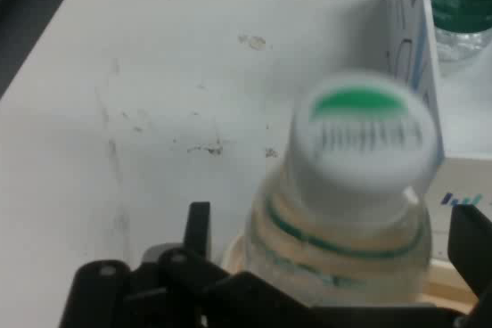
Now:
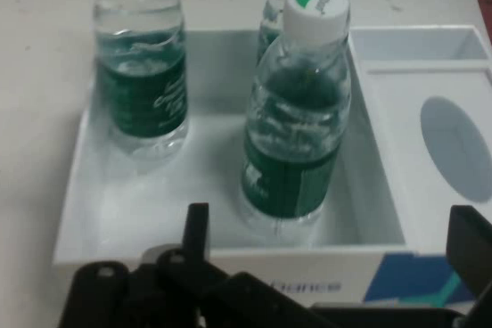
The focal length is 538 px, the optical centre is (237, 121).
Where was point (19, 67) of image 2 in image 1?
out of view
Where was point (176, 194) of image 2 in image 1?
[484, 103]
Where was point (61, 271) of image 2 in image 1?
[446, 169]
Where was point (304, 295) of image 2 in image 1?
out of view
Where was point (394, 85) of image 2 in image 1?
out of view
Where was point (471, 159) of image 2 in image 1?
out of view
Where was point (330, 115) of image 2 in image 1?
out of view
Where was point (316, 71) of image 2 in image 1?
out of view
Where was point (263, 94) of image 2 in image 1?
out of view
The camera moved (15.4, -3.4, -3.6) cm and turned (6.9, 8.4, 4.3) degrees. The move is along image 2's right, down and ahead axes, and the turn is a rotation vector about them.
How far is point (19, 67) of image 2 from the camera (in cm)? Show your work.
In image 1: out of view, so can't triangulate
Depth ≈ 49.8 cm
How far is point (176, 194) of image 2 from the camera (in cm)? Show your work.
In image 1: (484, 103)
Lens distortion: small
Corrected for the turn = (484, 103) rotated by (-6.9, -8.4, -4.3) degrees = (395, 153)
Disparity in x = 395 - 176 = 219 px
Pixels from centre = 395 - 237 = 158 px
Depth = (focal length × move right - pixels from centre × move ahead) / disparity = (538 × 15.4 - 158 × (-3.6)) / 219 = (8285.2 - (-568.8)) / 219 = 8854 / 219 = 40.4 cm
